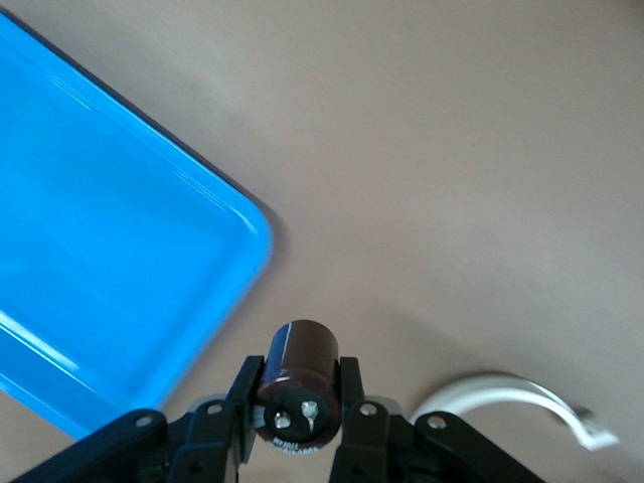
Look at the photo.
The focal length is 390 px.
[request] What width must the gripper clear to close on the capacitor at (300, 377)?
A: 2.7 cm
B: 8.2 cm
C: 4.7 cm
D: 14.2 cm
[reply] A
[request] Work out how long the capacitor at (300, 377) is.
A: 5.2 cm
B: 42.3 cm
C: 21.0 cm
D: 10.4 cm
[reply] A
